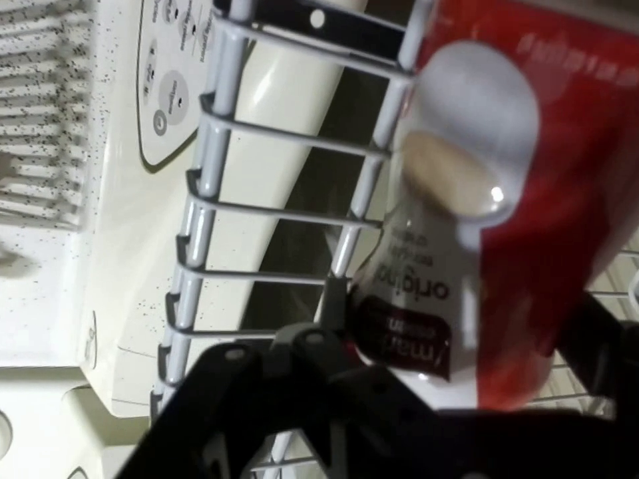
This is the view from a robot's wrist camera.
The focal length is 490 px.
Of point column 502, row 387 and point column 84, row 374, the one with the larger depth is point column 84, row 374.
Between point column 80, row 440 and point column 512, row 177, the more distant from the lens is point column 80, row 440.
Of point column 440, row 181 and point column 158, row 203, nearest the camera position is point column 440, row 181.
